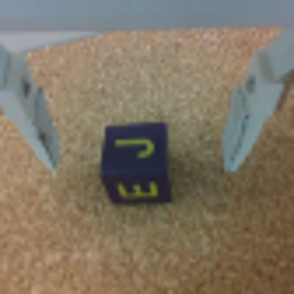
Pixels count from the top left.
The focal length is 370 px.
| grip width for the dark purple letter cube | 33 millimeters |
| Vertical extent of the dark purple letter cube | 35 millimeters |
